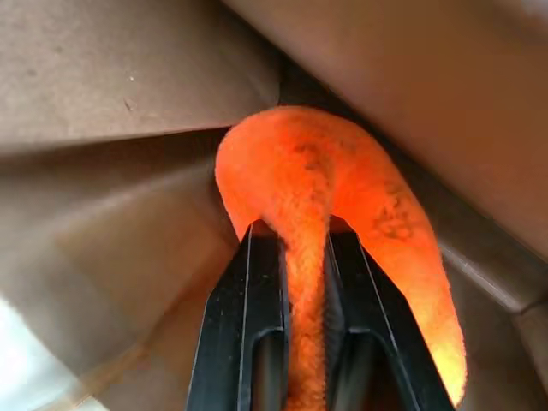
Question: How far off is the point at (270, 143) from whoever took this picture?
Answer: ~3 in

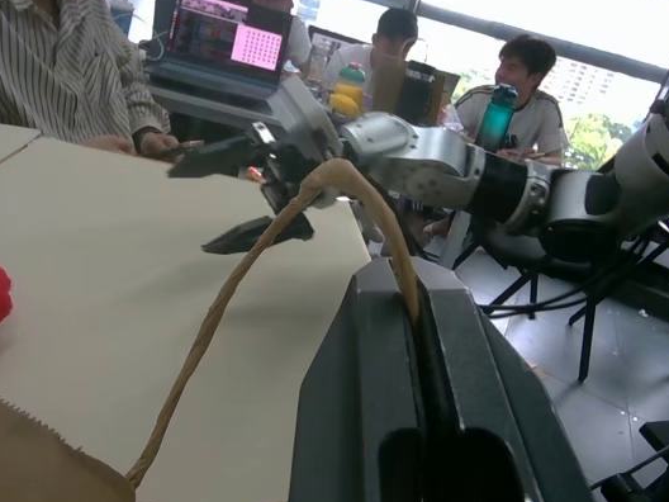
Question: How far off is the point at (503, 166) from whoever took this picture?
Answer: ~18 in

